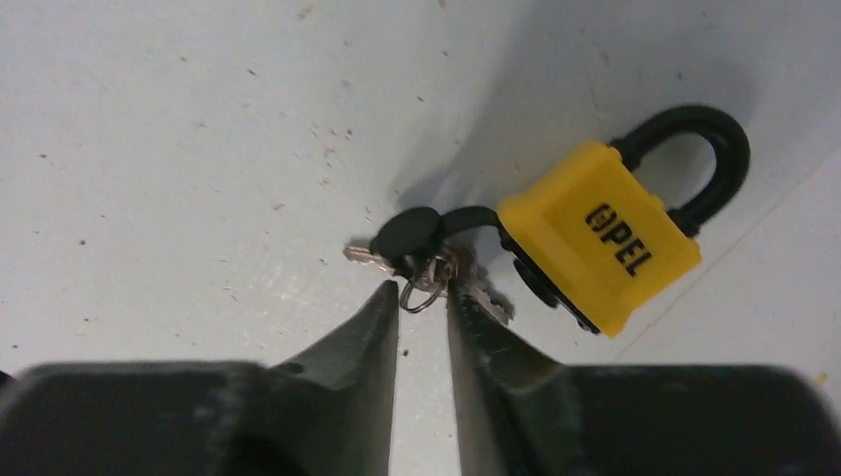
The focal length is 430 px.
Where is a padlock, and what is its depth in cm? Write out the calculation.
Pixel: (603, 247)
Edges: (530, 288), (746, 136)
Apparent size = sqrt((746 - 530)^2 + (288 - 136)^2) = 264 px
Physical size: about 6.9 cm
Distance = focal length * physical size / apparent size = 430 * 6.9 / 264 = 11.2 cm
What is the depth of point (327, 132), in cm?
13.4
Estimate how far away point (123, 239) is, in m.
0.161
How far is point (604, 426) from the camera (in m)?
0.035
